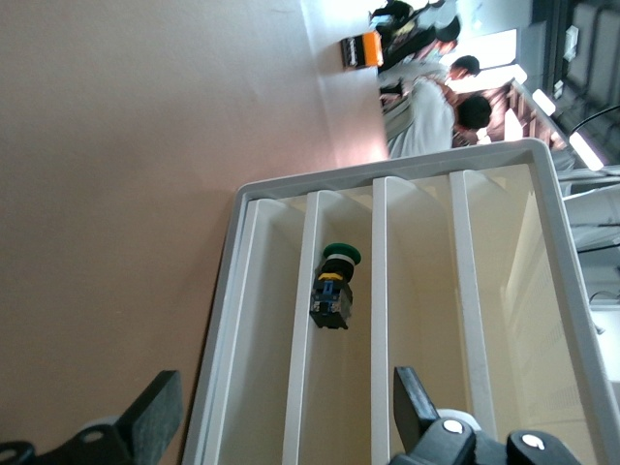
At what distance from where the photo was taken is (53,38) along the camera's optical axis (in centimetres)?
21.7

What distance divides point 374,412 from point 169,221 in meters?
0.208

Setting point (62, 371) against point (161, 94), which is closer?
point (62, 371)

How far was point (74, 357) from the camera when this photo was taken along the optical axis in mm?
215

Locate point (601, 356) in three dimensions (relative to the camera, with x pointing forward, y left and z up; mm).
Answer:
(224, -174, -72)

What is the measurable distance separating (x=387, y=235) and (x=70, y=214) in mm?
234

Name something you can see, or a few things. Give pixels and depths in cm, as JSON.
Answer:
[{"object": "green-capped push button", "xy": [334, 285], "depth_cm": 33.9}]

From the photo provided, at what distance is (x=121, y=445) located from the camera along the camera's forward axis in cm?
10.2

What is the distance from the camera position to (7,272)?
0.608 feet

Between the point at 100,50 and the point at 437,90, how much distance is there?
2000 millimetres

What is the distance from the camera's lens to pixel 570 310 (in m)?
0.242

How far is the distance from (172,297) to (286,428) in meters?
0.131

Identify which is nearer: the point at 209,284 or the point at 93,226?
the point at 93,226

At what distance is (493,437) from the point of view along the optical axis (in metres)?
0.230

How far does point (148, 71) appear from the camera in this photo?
286 mm

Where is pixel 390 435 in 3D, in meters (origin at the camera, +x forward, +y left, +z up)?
(0.250, -0.052, -0.133)

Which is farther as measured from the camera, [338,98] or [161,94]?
[338,98]

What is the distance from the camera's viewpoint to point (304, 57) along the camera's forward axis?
630 mm
